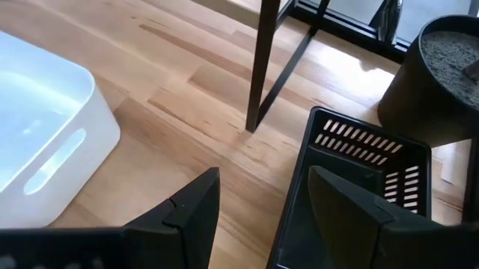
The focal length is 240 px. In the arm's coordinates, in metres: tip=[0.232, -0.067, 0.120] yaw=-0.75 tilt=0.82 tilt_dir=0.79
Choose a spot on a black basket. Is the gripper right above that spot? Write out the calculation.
Black basket: pixel (376, 159)
Where the gripper would land: (254, 219)
Error right in the picture: about 0.131 m
Error up in the picture: about 0.060 m
Picture right, in the arm's axes = (cos(yaw), sin(yaw)) = (cos(-0.75), sin(-0.75)) = (0.732, -0.682)
Picture up, in the arm's axes = (-sin(yaw), cos(yaw)) = (0.682, 0.732)
Move = error right * picture right + error up * picture up = 0.131 * (0.732, -0.682) + 0.060 * (0.682, 0.732) = (0.137, -0.045) m
Goal = tip + move = (0.232, -0.067) + (0.137, -0.045) = (0.369, -0.112) m
Length of the move = sqrt(0.137^2 + (-0.045)^2) = 0.144 m
Lined up (within 0.02 m)? 0.144 >= 0.02, so no
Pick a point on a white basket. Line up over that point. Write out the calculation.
White basket: pixel (60, 129)
Where the gripper would land: (254, 219)
Error right in the picture: about -0.143 m
Error up in the picture: about 0.049 m
Picture right, in the arm's axes = (cos(yaw), sin(yaw)) = (cos(-0.75), sin(-0.75)) = (0.732, -0.682)
Picture up, in the arm's axes = (-sin(yaw), cos(yaw)) = (0.682, 0.732)
Move = error right * picture right + error up * picture up = -0.143 * (0.732, -0.682) + 0.049 * (0.682, 0.732) = (-0.071, 0.133) m
Goal = tip + move = (0.232, -0.067) + (-0.071, 0.133) = (0.161, 0.066) m
Length of the move = sqrt((-0.071)^2 + 0.133^2) = 0.151 m
Lined up to begin with (within 0.02 m)? 0.151 >= 0.02, so no
